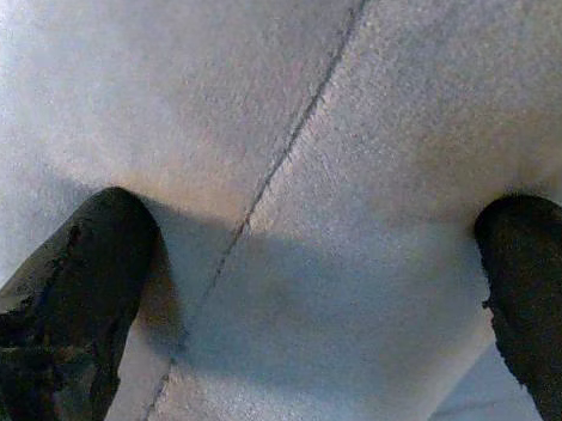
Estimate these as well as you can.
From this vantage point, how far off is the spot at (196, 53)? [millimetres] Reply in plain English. The camera is separated from the spot at (196, 53) by 76 millimetres.
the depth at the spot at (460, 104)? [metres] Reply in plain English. The z-distance from the camera to the spot at (460, 104) is 0.074 metres.
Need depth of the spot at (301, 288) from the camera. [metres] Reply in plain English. The camera is separated from the spot at (301, 288) by 0.094 metres.
